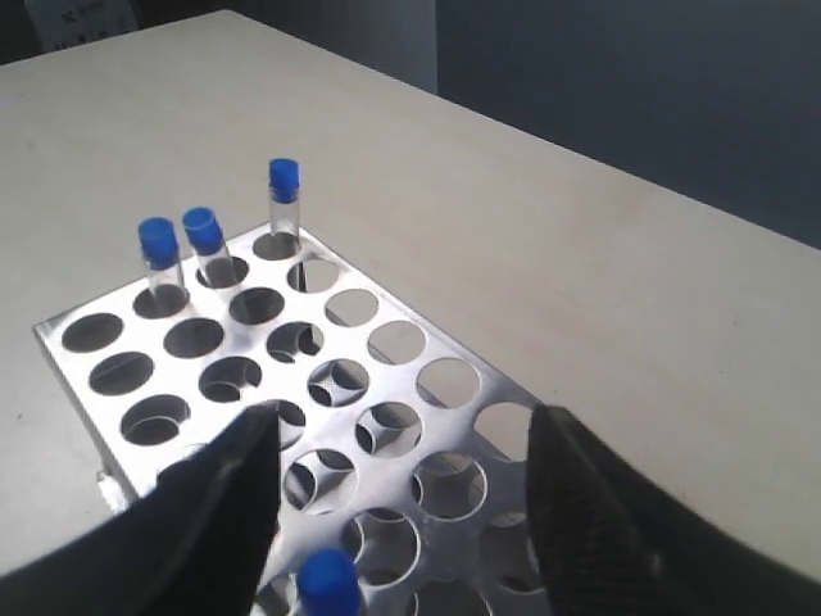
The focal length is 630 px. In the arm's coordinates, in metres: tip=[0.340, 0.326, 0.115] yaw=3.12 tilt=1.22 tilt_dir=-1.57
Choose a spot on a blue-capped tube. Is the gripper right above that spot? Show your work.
Blue-capped tube: pixel (203, 231)
Where the gripper would land: (416, 588)
Error right in the image ≈ -0.073 m
Error up in the image ≈ 0.110 m
Image right, in the arm's axes = (cos(yaw), sin(yaw)) = (cos(3.12), sin(3.12)) = (-1.000, 0.022)
Image up, in the arm's axes = (-sin(yaw), cos(yaw)) = (-0.022, -1.000)
Move = error right × image right + error up × image up = -0.073 × (-1.000, 0.022) + 0.110 × (-0.022, -1.000) = (0.071, -0.112) m
Target = tip + move = (0.340, 0.326) + (0.071, -0.112) = (0.411, 0.214) m
Length of the move = √(0.071² + (-0.112)²) = 0.133 m
Lined up (within 0.02 m)? 0.133 ≥ 0.02, so no
